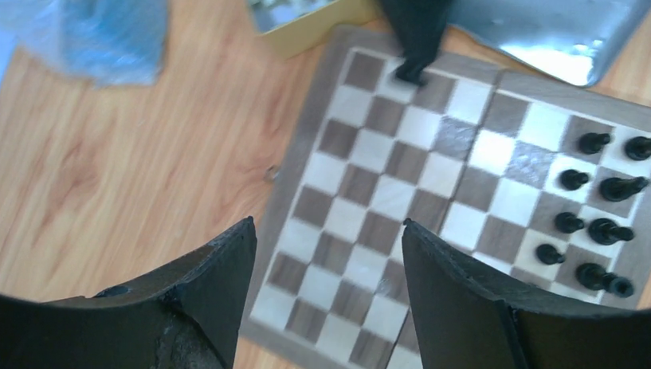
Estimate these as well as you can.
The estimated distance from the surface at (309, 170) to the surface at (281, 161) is 44 millimetres.
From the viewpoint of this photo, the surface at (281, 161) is 330 millimetres away.
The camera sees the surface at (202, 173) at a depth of 348 millimetres.
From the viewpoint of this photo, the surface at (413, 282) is 128 millimetres away.
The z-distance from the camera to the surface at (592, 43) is 275 millimetres.
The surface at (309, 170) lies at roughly 298 millimetres from the camera.
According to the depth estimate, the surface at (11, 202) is 400 millimetres from the camera.
